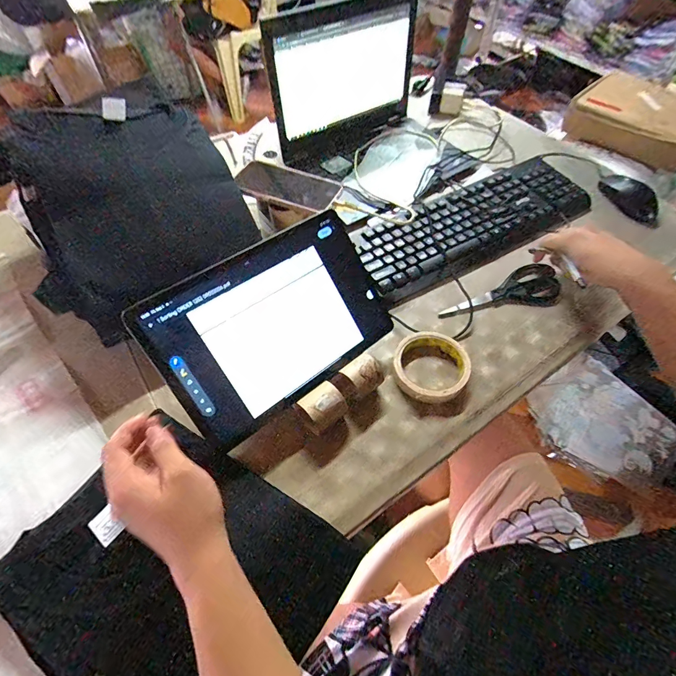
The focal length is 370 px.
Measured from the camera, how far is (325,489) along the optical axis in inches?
14.87

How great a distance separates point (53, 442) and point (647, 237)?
94.4 cm

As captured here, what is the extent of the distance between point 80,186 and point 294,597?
1.967 ft

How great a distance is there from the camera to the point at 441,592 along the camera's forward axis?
0.491m

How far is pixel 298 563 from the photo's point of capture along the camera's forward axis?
0.536 meters

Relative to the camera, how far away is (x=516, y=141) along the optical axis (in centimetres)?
86.3

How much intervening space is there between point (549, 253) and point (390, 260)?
9.07 inches

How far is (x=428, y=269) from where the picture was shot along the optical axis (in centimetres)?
54.9

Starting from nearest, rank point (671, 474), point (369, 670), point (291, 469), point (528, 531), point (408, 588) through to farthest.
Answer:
point (291, 469)
point (369, 670)
point (528, 531)
point (408, 588)
point (671, 474)

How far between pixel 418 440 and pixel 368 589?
332 mm

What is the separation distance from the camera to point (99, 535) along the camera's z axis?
0.340m

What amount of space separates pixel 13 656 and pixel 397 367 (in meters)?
0.437

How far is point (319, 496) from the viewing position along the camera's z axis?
374 millimetres

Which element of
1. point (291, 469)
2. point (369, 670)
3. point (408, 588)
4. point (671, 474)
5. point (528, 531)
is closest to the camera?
point (291, 469)

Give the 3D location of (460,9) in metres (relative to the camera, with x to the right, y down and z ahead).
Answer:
(0.292, -0.783, 0.872)

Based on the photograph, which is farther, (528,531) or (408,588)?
(408,588)

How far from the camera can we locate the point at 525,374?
468mm

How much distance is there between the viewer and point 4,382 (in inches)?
17.78

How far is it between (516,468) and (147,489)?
52.9 cm

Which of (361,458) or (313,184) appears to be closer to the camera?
(361,458)

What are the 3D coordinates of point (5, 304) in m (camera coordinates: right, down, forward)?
(-0.465, -0.046, 0.512)

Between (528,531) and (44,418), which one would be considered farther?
(528,531)

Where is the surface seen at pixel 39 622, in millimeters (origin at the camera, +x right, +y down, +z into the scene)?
(-242, 230, 296)
